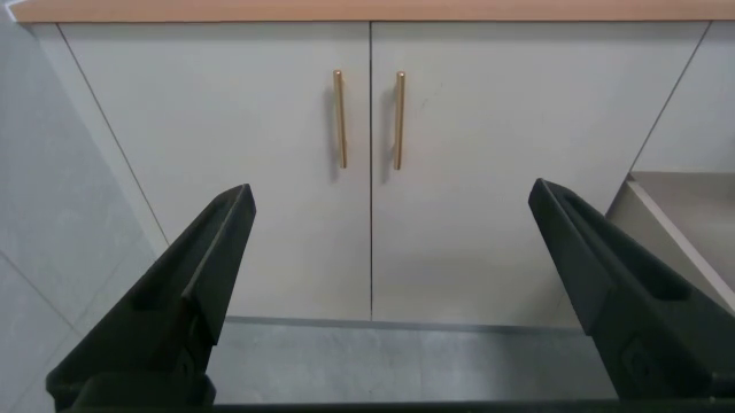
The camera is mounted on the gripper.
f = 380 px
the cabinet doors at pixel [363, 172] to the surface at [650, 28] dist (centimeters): 40.8
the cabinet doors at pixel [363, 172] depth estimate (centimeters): 58.5
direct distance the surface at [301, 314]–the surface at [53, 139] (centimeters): 56.9
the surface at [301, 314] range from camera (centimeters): 85.9
